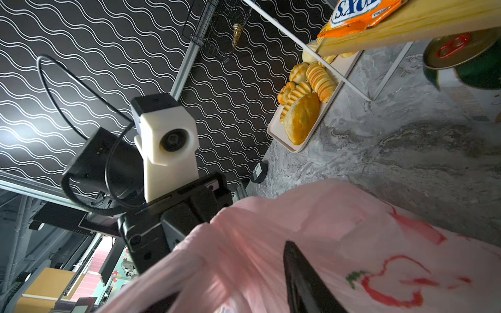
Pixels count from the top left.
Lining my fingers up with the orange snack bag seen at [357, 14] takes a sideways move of 15.4 cm to the right.
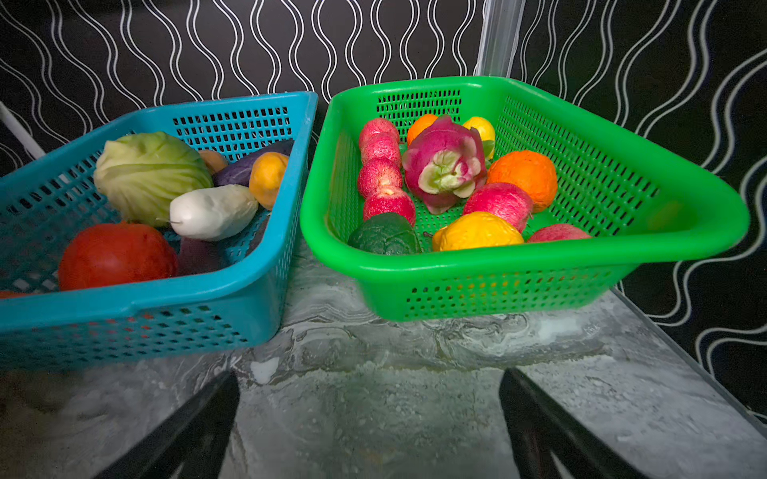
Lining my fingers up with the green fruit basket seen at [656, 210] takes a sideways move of 20.4 cm to the right.
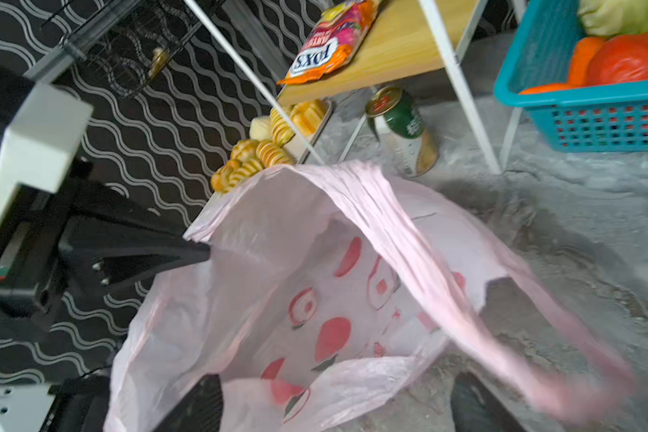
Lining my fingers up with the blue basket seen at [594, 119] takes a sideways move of 24.1 cm to the right.
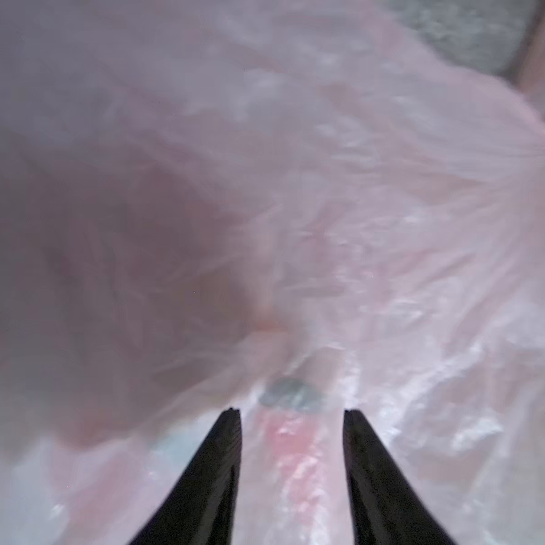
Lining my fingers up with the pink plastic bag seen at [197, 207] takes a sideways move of 3.3 cm to the left.
